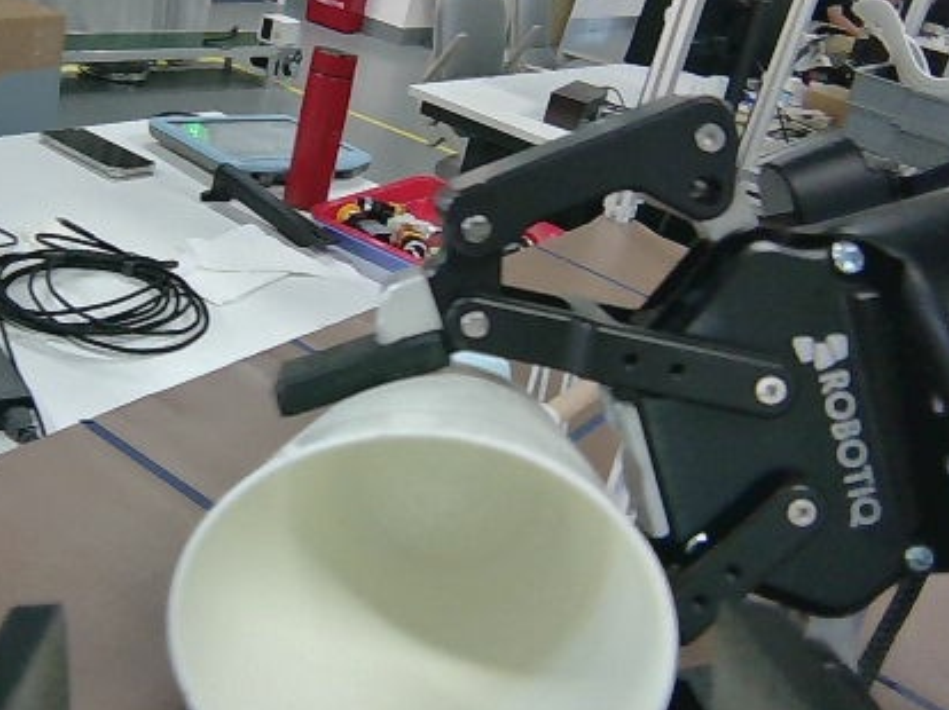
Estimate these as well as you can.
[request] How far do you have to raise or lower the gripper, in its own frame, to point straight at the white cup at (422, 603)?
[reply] Down: 2.1 cm.
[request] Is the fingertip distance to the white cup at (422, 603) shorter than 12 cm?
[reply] Yes.
